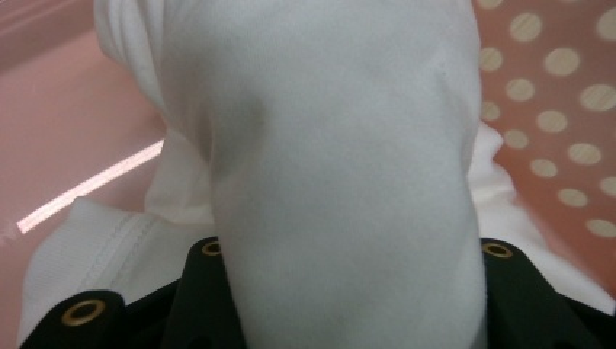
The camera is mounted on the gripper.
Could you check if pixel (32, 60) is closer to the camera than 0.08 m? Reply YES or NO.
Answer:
NO
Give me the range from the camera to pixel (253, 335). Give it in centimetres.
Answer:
From the viewpoint of this photo, pixel (253, 335) is 4.9 cm away.
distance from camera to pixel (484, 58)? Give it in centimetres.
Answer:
Pixel (484, 58) lies at roughly 11.2 cm from the camera.
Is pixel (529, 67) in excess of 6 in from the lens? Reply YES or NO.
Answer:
NO
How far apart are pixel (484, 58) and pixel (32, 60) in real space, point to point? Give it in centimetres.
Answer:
The real-world distance between pixel (484, 58) and pixel (32, 60) is approximately 17.3 cm.
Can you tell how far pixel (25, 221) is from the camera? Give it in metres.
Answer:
Seen from the camera, pixel (25, 221) lies at a depth of 0.118 m.
